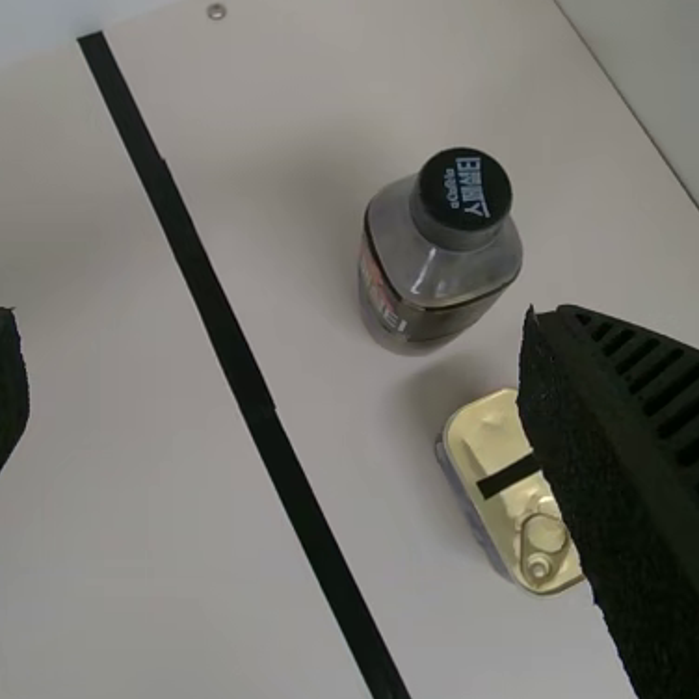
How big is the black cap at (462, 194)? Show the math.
Actual size: about 4.1 cm
Endpoints: (432, 239), (489, 156)
Size in pixels = sqrt((489 - 432)^2 + (239 - 156)^2) = 101 px
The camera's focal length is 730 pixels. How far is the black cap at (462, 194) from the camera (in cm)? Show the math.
Distance = focal length * actual size / size in pixels = 730 * 4.1 / 101 = 29.6 cm
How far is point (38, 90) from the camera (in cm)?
49.3
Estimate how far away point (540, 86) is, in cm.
50.2
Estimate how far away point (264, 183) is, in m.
0.47
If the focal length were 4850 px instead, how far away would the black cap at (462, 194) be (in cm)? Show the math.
Distance = focal length * actual size / size in pixels = 4850 * 4.1 / 101 = 196.9 cm
